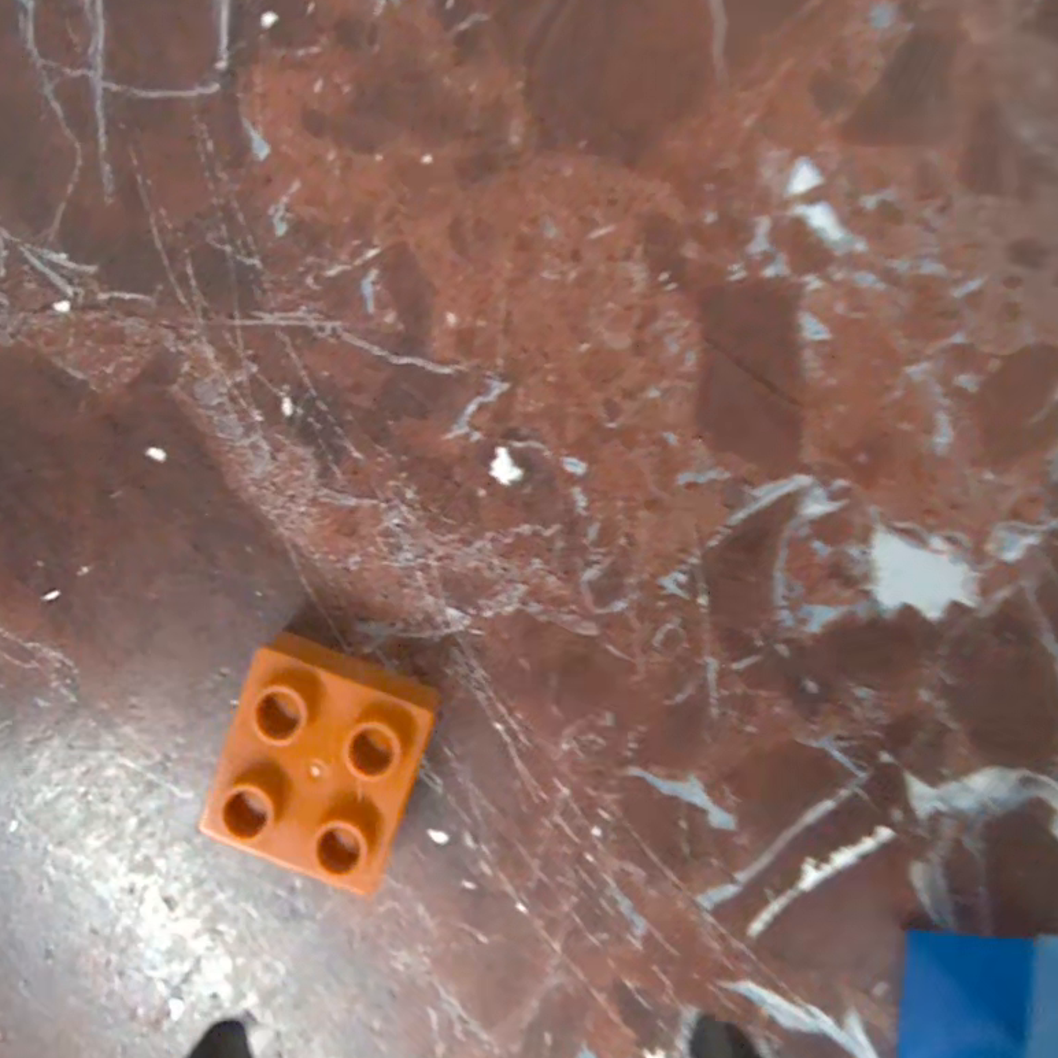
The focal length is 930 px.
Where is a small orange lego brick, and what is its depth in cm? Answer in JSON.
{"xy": [326, 742], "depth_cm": 15.5}
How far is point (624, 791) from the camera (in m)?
0.173
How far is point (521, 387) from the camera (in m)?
0.171
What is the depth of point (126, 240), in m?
0.171
